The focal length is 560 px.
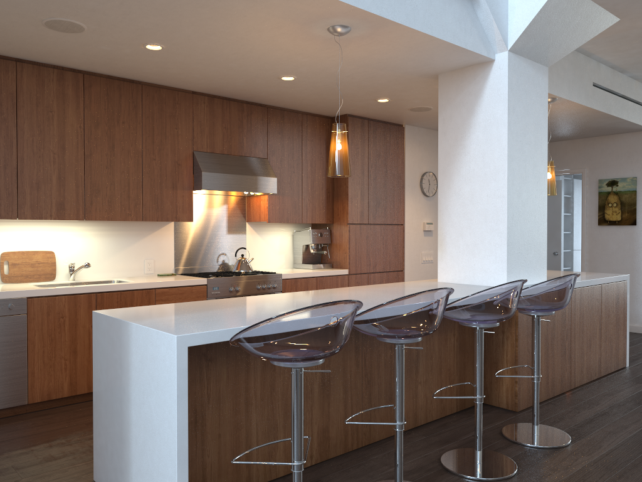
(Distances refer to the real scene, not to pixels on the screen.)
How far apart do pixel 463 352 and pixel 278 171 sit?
8.57ft

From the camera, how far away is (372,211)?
611 centimetres

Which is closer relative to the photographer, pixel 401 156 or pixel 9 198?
pixel 9 198

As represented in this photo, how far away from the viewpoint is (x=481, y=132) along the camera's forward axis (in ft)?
13.5

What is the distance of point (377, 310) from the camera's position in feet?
7.78

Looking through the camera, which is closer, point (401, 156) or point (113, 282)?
point (113, 282)

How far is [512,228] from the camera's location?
158 inches

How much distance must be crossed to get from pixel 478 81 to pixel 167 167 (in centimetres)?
261

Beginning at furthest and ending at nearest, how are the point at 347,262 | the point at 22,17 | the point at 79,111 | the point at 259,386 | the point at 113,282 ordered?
the point at 347,262
the point at 113,282
the point at 79,111
the point at 22,17
the point at 259,386

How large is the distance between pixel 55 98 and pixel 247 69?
4.72 ft

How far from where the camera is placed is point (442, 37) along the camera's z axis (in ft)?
11.8

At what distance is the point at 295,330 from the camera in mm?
1923

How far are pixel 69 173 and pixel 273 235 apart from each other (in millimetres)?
2276

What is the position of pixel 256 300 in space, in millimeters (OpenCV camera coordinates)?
(-371, 345, 3206)

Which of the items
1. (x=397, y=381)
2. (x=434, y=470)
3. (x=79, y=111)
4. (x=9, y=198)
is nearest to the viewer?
(x=397, y=381)

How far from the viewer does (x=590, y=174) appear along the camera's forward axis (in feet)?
24.1

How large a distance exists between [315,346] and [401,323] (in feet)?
1.82

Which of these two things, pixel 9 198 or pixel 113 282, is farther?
pixel 113 282

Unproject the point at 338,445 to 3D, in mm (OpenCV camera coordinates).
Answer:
(100, 1143, 3106)

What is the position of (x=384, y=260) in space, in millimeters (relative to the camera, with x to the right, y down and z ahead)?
(707, 222, 6237)

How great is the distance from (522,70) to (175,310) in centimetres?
301

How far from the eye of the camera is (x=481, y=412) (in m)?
2.98

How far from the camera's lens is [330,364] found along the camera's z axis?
120 inches
